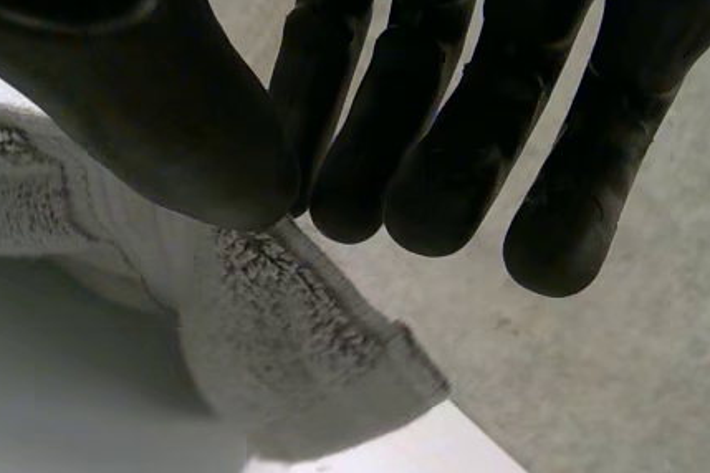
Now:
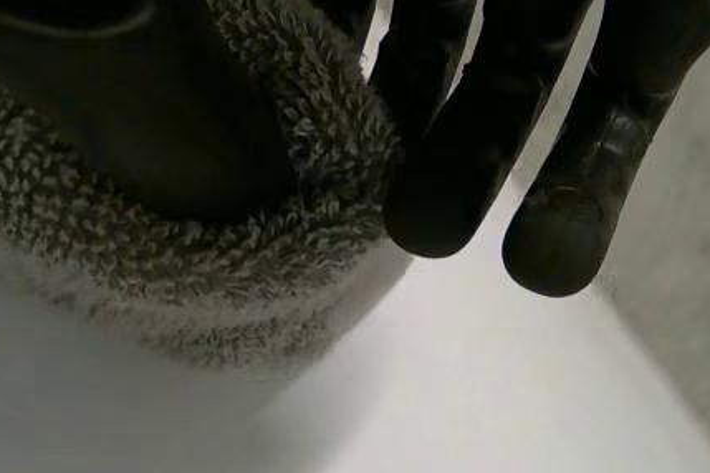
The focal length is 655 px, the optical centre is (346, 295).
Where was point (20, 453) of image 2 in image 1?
out of view
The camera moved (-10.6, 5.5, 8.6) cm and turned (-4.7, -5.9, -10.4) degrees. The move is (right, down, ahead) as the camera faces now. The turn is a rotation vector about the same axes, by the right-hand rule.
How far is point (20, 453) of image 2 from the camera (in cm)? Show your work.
In image 1: out of view, so can't triangulate
Estimated depth: about 13.2 cm
